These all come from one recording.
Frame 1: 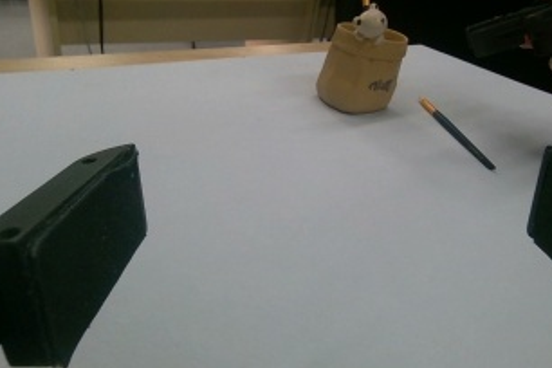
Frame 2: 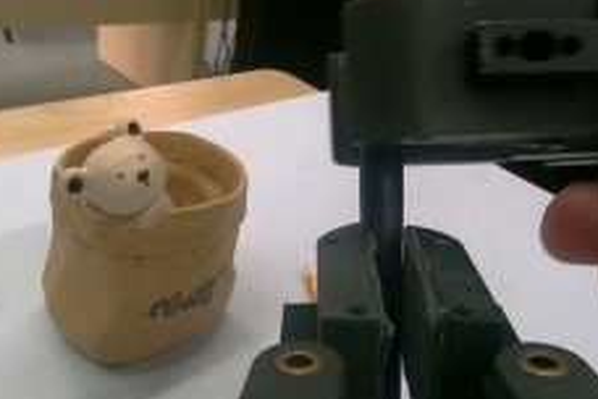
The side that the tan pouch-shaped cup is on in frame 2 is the left.
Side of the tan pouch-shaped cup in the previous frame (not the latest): right.
